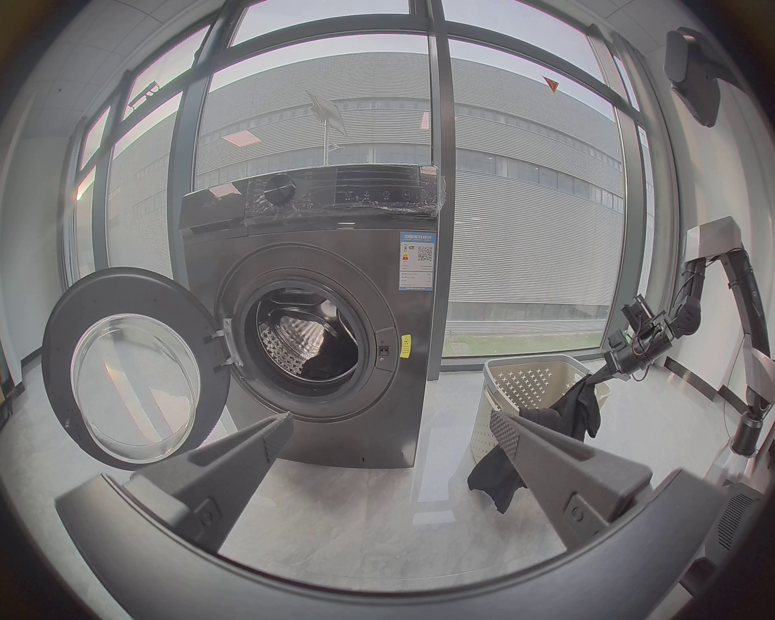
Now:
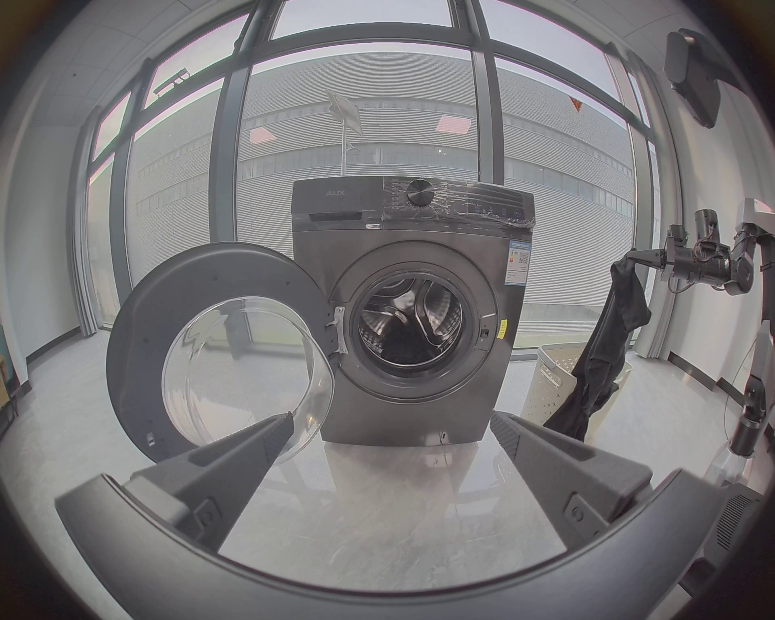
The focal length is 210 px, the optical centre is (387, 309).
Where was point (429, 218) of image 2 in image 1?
[292, 217]
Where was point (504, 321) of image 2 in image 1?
[406, 336]
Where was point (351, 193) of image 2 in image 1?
[222, 202]
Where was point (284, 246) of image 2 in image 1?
hidden
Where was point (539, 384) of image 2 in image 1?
[484, 408]
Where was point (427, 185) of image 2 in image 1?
[286, 179]
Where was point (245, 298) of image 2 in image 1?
[121, 316]
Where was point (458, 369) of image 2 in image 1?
[361, 390]
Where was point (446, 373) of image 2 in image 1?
[346, 393]
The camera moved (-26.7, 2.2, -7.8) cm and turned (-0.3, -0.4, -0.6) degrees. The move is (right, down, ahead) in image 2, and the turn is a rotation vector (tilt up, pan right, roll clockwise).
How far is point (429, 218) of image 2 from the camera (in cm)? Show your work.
Same point in image 1: (292, 217)
Lens distortion: too large to triangulate
Depth ≈ 43.7 cm
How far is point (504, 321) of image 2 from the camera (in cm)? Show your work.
Same point in image 1: (406, 336)
Lens distortion: too large to triangulate
Depth ≈ 51.8 cm
